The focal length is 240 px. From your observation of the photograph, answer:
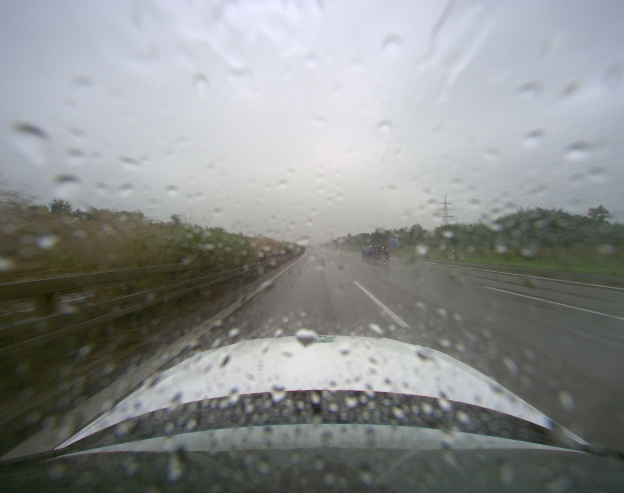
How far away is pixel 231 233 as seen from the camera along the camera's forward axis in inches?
379

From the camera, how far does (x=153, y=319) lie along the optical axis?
187 inches

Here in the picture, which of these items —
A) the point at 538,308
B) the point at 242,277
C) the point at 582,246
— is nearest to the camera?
the point at 538,308

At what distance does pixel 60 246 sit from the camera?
333cm

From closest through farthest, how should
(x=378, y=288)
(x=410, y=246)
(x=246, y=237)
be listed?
(x=378, y=288) → (x=246, y=237) → (x=410, y=246)

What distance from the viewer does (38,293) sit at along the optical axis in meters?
2.86

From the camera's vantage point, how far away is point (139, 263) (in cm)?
472

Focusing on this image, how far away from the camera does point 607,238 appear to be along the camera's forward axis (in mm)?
15222

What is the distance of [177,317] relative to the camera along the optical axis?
495cm

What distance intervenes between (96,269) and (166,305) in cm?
182

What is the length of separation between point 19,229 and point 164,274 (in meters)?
2.93

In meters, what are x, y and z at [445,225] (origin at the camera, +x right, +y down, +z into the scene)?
(20.35, -3.11, 36.07)

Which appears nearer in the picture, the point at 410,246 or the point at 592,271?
the point at 592,271

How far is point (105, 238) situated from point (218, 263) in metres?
3.06

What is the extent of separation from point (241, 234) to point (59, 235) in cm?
743

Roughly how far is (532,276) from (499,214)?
18380mm

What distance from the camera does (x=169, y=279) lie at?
5758 millimetres

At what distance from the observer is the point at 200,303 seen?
6.07 m

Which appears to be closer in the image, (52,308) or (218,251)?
(52,308)

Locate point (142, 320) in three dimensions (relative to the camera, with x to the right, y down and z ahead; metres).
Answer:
(-3.22, 1.39, 4.56)

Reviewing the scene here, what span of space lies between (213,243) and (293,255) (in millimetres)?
23903

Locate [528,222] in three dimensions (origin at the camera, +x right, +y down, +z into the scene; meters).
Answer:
(18.98, -2.11, 20.68)

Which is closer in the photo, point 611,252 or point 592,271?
point 592,271
